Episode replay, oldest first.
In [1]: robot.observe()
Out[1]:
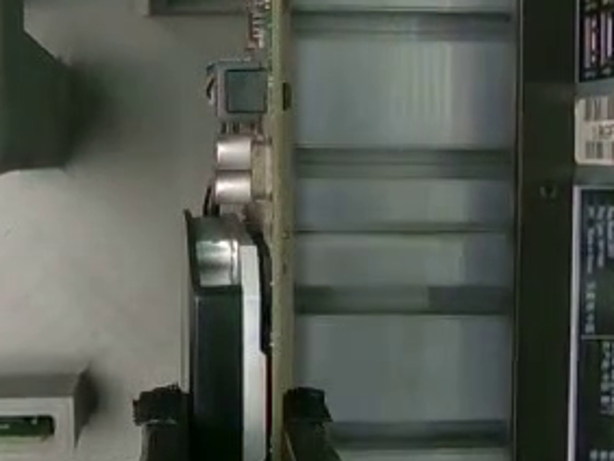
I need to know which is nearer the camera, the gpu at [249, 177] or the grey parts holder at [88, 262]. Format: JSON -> {"estimate": "gpu"}
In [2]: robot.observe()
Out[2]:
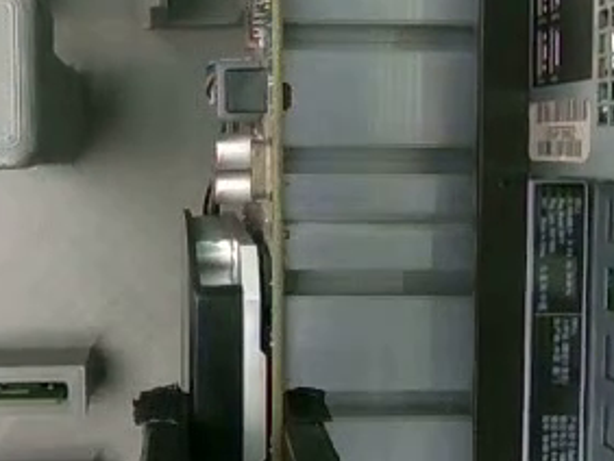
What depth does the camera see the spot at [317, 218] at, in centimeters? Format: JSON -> {"estimate_cm": 28.0}
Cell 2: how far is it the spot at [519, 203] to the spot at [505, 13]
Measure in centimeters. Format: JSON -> {"estimate_cm": 5.8}
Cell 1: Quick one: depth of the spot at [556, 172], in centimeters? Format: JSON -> {"estimate_cm": 24.2}
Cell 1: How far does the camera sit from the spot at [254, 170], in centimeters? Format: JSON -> {"estimate_cm": 16.0}
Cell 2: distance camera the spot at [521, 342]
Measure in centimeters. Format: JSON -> {"estimate_cm": 27.8}
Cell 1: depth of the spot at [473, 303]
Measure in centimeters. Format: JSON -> {"estimate_cm": 25.9}
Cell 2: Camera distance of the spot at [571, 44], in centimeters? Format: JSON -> {"estimate_cm": 24.3}
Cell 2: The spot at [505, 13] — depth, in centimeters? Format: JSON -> {"estimate_cm": 26.6}
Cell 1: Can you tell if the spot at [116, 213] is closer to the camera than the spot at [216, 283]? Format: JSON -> {"estimate": false}
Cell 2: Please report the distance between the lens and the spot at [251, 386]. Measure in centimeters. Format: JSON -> {"estimate_cm": 14.3}
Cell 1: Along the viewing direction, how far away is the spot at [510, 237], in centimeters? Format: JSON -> {"estimate_cm": 25.6}
